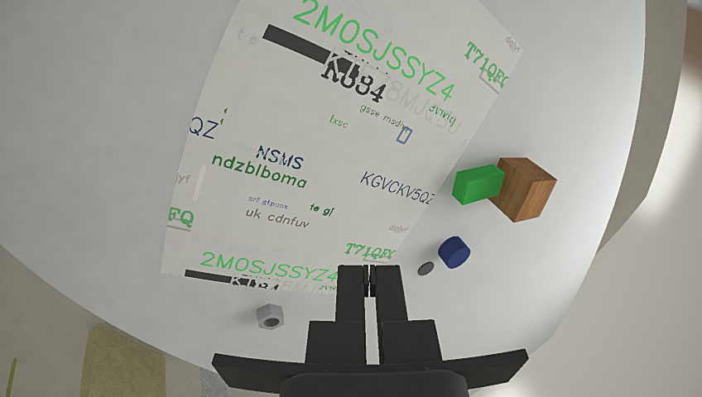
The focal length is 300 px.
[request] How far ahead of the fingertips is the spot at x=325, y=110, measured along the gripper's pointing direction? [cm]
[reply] Approx. 7.7 centimeters.
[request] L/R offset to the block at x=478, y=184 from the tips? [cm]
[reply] Right 10.5 centimeters.
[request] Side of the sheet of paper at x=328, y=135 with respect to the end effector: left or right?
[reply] Left.
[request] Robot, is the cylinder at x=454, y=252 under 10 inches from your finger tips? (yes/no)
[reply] Yes.
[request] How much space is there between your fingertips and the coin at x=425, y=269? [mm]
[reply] Approx. 196 millimeters.
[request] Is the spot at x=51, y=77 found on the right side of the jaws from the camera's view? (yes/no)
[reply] No.
